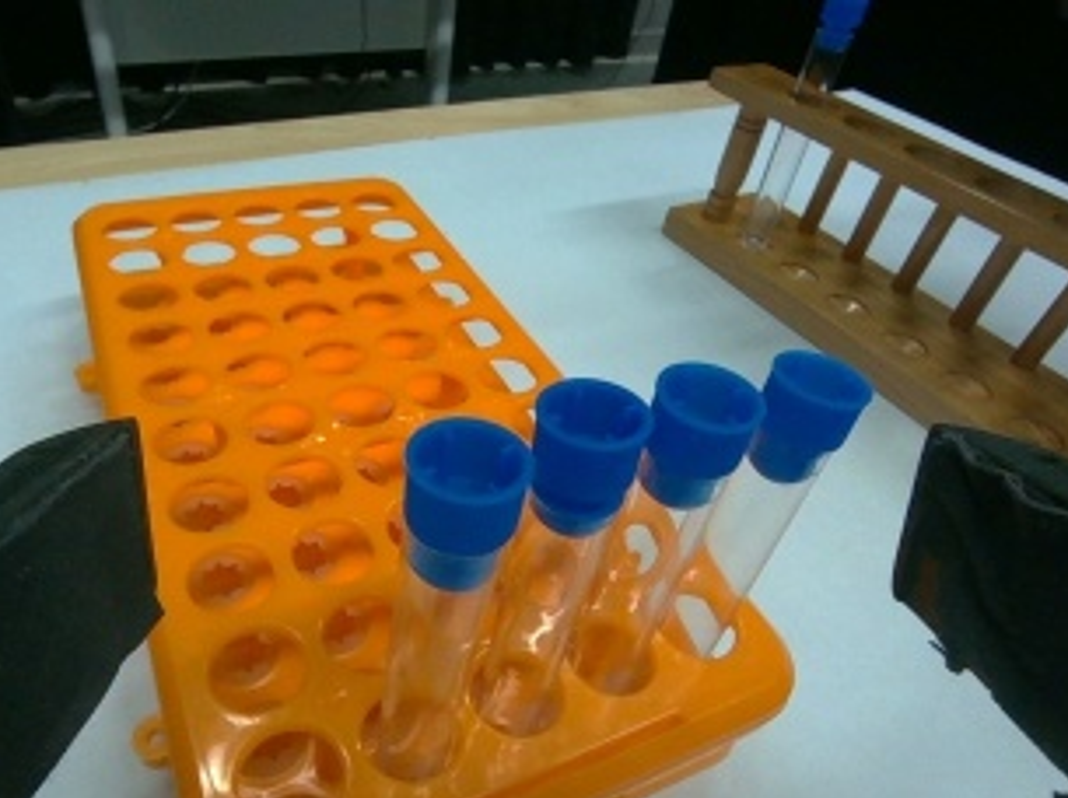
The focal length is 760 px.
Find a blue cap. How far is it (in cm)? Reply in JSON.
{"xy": [705, 400], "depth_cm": 11.6}
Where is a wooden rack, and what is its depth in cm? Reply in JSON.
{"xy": [968, 379], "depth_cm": 30.8}
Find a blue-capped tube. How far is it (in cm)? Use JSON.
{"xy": [470, 463], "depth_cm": 9.9}
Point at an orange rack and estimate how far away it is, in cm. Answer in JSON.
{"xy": [299, 323], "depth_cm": 23.6}
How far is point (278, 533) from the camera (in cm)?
17.1
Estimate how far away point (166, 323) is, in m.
0.225
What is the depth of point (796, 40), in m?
1.246
